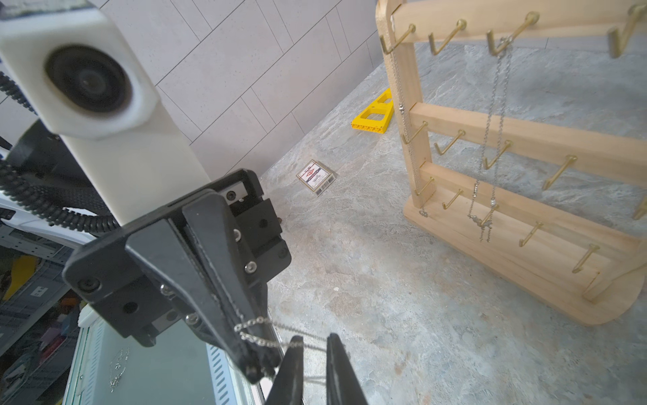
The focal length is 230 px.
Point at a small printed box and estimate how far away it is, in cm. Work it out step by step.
Location: (315, 176)
Opposite edges: (307, 186), (326, 166)
Size in pixels = sqrt((326 - 307)^2 + (186 - 166)^2) = 28 px
True size: about 6.3 cm
Depth = focal length * true size / size in pixels = 230 * 6.3 / 28 = 51.8 cm
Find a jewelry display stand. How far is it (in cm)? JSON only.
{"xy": [540, 262], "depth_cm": 27.5}
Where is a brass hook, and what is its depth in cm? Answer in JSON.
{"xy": [533, 16], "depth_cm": 12.6}
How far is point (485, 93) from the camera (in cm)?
45.1
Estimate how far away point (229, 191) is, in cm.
15.0
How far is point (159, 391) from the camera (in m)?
0.46
